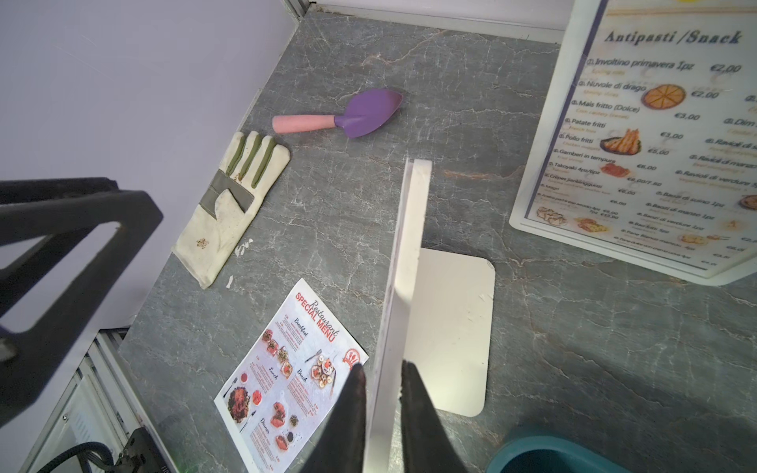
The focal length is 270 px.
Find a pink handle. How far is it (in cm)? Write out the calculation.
Position in the image: (288, 123)
Edge pixels: (272, 124), (334, 122)
Apparent span = √((334 − 272)² + (124 − 122)²) = 62 px
True span ≈ 9.9 cm
Distance = focal length × true span / apparent span = 270 × 9.9 / 62 = 43.1 cm
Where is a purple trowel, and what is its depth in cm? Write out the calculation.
Position in the image: (371, 105)
Edge pixels: (296, 132), (401, 102)
Apparent span = √((401 − 296)² + (132 − 102)²) = 109 px
True span ≈ 17.4 cm
Distance = focal length × true span / apparent span = 270 × 17.4 / 109 = 43.1 cm
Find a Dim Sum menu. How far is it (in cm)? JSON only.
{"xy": [647, 181], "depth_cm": 18.2}
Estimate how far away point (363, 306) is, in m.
0.332
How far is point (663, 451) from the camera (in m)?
0.215
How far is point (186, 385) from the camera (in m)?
0.401
